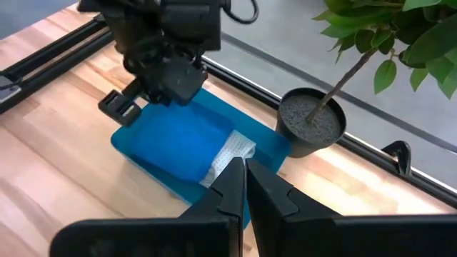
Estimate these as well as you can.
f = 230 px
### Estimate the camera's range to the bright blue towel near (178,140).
0.419 m, roughly.

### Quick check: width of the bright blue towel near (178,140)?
Roughly 0.143 m.

